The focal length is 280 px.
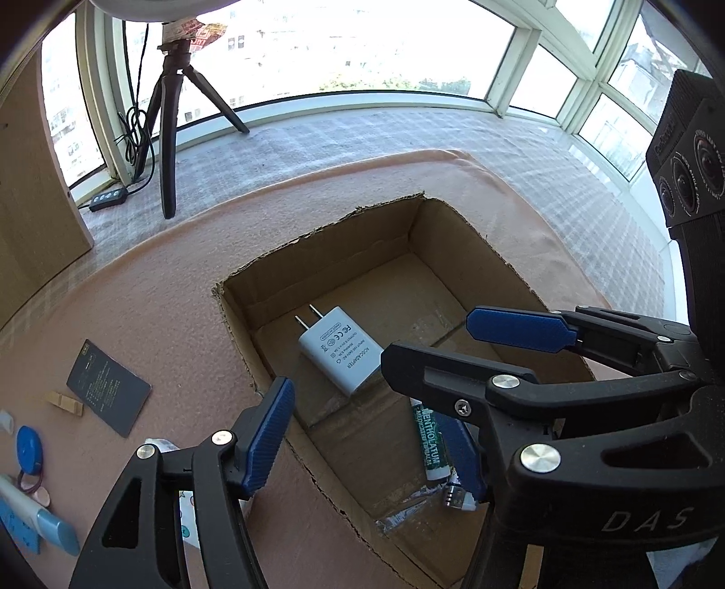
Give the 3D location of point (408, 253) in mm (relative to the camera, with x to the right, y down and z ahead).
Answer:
(39, -49, 242)

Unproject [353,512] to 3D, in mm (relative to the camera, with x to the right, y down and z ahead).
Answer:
(-5, 102, 113)

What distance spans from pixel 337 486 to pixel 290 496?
4.0 cm

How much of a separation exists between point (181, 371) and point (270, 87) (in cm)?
44.1

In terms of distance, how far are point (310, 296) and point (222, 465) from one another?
5.87 inches

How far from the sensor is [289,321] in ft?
0.64

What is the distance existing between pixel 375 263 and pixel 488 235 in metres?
0.15

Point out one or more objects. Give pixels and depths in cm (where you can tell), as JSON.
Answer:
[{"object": "patterned lighter", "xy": [458, 496], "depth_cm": 14.0}, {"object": "tripod", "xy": [168, 136], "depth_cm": 18.9}, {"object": "wooden clothespin", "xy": [66, 403]}, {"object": "green lip balm stick", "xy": [428, 440], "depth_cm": 16.0}, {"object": "open cardboard box", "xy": [340, 254], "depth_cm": 19.3}, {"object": "white AC adapter", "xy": [340, 349], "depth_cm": 16.5}]

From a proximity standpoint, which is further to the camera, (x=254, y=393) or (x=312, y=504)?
(x=254, y=393)

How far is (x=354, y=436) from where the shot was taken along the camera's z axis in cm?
16.5

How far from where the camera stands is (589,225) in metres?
0.39

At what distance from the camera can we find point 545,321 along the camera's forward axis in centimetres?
11.3

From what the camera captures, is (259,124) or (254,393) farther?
(259,124)

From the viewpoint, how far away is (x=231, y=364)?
17.8cm

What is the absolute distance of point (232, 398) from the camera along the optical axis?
0.549ft

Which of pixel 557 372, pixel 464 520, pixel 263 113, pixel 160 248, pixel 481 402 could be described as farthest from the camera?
pixel 263 113

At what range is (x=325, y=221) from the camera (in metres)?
0.26

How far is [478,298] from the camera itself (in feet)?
0.68
